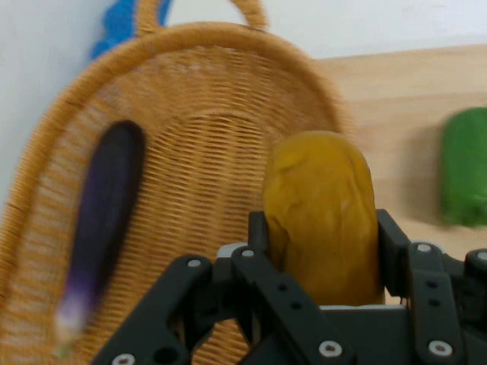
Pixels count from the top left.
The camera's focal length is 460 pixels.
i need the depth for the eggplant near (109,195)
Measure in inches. 14.6in
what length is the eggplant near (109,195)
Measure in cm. 18.2cm
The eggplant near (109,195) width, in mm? 37mm
